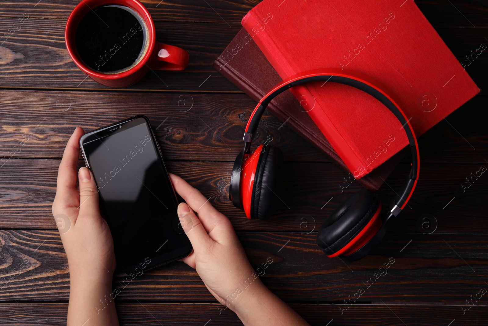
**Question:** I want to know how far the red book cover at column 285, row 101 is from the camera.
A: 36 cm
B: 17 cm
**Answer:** A

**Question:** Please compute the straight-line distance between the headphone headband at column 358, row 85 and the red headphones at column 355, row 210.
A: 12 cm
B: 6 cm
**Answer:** A

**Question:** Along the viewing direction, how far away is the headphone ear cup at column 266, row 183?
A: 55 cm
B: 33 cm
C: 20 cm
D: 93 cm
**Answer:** B

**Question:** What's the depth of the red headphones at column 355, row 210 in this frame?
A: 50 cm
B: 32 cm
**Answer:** B

